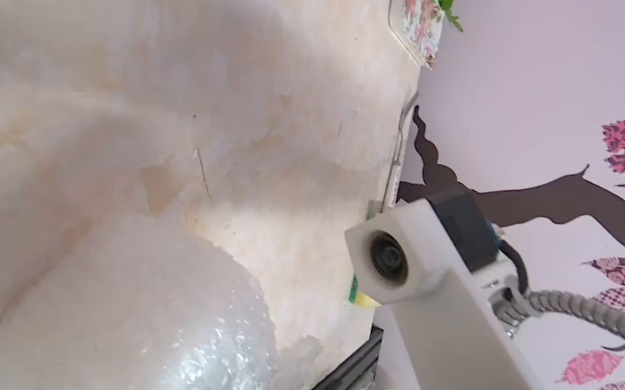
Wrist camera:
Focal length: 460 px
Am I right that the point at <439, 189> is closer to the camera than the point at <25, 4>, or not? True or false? False
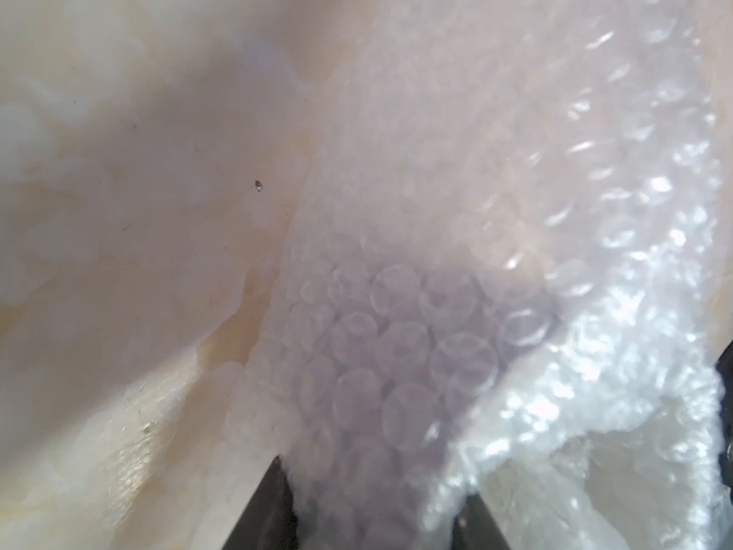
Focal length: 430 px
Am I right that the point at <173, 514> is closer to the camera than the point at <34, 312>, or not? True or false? False
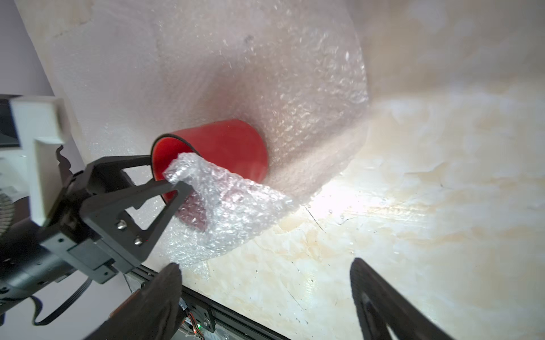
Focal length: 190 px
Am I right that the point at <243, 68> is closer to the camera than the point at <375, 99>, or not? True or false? False
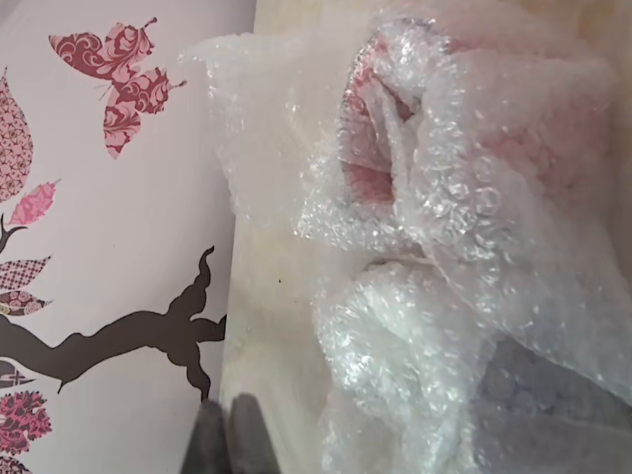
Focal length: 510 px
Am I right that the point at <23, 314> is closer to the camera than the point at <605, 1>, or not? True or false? False
